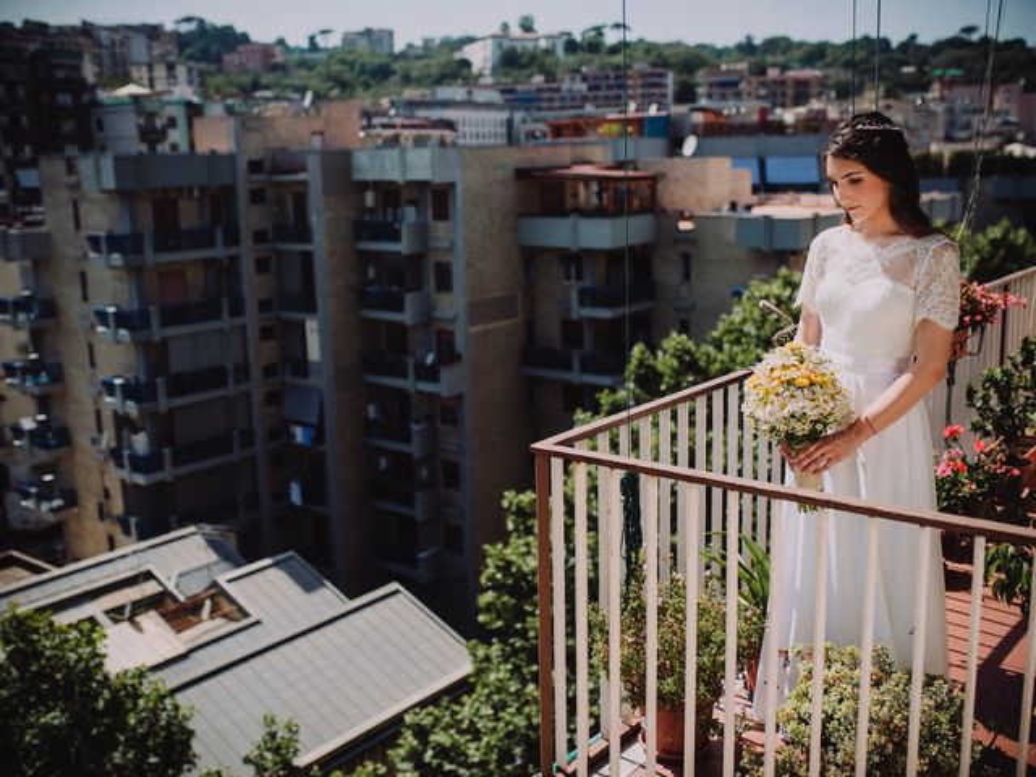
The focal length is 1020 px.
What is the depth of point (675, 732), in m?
4.141
